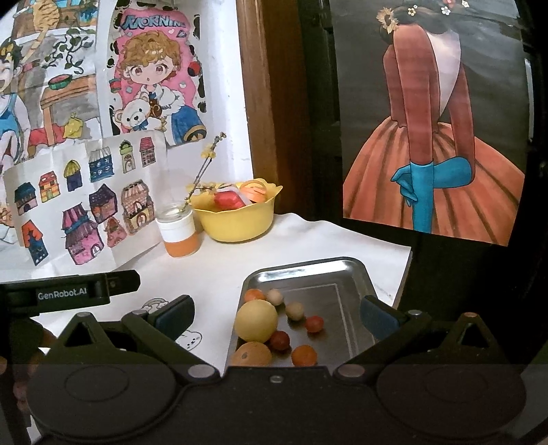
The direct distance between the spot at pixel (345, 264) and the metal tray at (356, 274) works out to 3.2 cm.
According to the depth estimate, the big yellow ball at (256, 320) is 29.9 cm from the camera.
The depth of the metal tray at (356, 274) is 39.6 cm.
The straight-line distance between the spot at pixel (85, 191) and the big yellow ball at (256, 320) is 37.4 cm.
